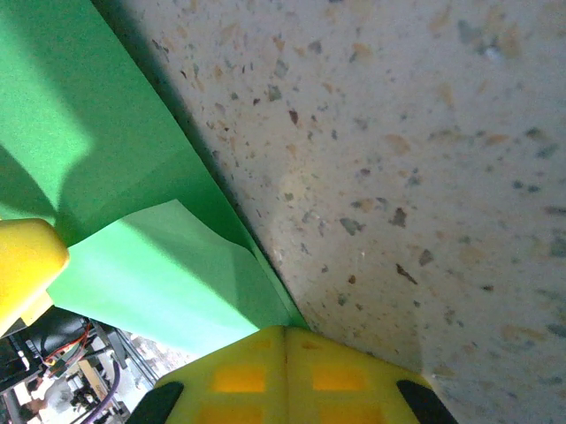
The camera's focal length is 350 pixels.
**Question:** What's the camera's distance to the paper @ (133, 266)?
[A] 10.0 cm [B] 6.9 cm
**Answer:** A

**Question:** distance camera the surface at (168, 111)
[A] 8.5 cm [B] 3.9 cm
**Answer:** A

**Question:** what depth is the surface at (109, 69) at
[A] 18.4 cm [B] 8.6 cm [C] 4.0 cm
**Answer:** B

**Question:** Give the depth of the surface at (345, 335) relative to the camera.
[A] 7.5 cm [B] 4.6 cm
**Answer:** A

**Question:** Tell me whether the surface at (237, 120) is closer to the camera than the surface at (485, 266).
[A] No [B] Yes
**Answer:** A

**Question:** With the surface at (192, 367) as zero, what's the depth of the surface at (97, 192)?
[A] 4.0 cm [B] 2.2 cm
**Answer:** A

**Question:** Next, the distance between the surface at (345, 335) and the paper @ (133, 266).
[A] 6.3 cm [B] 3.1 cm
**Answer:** A

